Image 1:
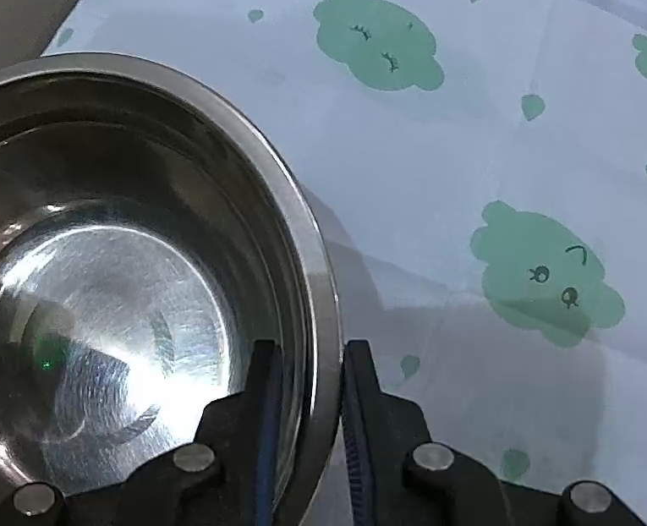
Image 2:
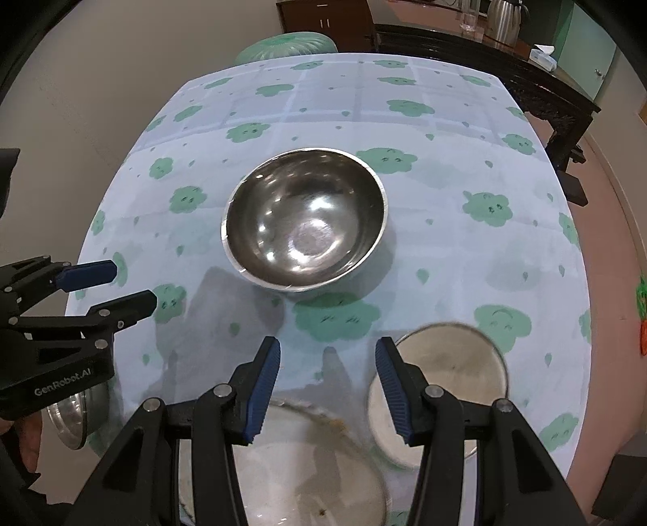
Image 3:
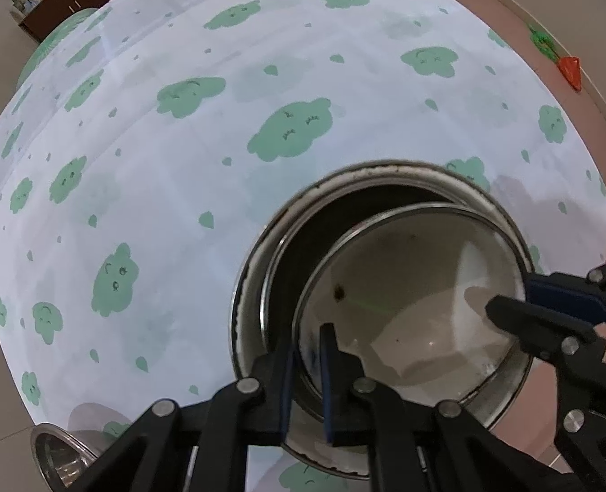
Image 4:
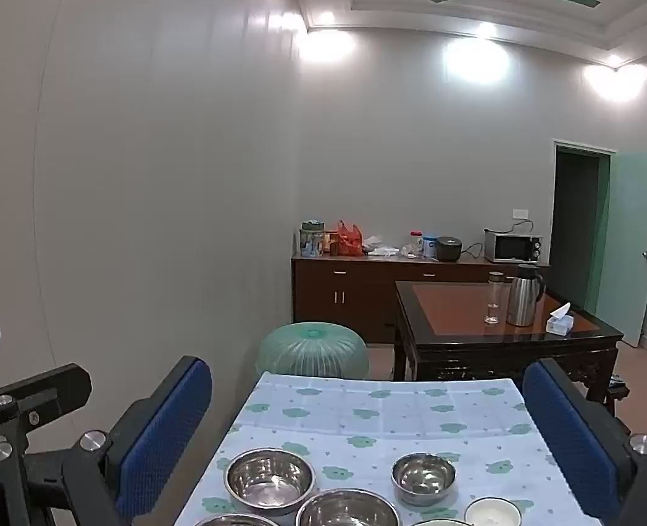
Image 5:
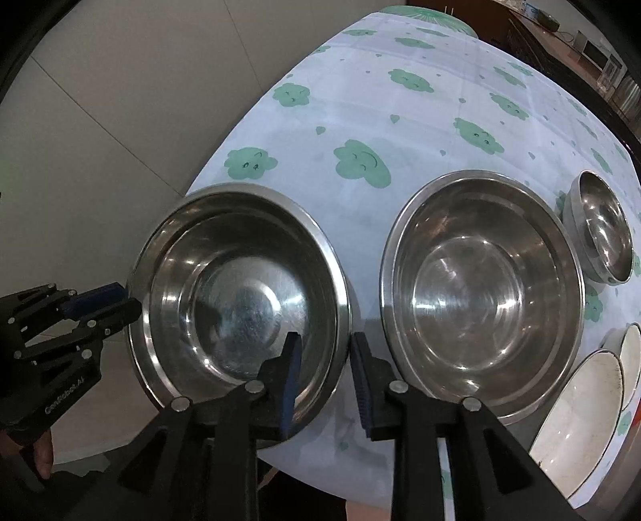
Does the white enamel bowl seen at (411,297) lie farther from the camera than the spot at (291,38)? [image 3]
No
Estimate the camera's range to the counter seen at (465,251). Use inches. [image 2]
8.3 inches
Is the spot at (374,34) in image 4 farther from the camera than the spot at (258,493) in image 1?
Yes
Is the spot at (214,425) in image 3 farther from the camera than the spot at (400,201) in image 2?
No
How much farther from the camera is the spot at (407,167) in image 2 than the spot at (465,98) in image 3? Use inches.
2.2 inches
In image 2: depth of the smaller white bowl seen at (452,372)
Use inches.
7.1 inches
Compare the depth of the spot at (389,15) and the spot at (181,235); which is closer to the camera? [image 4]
The spot at (181,235)
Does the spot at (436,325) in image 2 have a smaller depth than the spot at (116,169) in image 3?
Yes
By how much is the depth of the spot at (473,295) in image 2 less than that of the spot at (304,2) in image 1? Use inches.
1.2 inches
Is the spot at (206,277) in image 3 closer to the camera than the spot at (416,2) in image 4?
Yes
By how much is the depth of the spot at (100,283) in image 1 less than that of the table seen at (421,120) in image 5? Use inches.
1.9 inches
